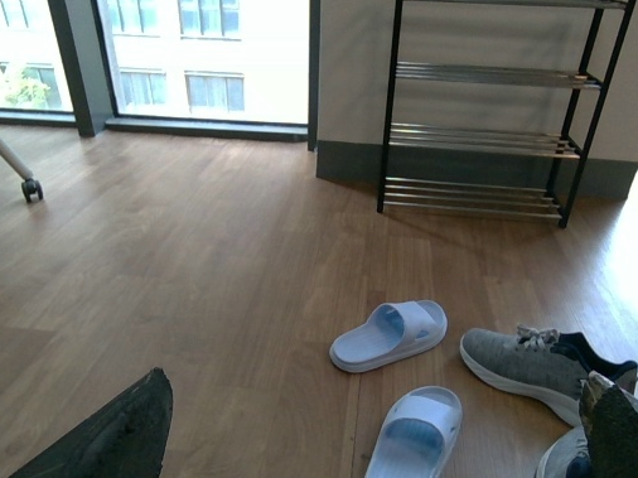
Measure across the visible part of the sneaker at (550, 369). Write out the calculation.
Real size ≈ 10.8 cm
Opposite edges: (536, 399), (568, 333)
Apparent size = √((568 - 536)² + (399 - 333)²) = 73 px
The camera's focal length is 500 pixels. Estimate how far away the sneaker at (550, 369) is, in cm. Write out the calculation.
Depth = focal length × real size / apparent size = 500 × 10.8 / 73 = 74.0 cm
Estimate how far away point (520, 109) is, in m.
1.328
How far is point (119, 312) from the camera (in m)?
0.924
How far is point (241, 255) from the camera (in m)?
1.103
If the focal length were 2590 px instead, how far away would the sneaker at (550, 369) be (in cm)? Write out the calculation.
Depth = focal length × real size / apparent size = 2590 × 10.8 / 73 = 383.2 cm
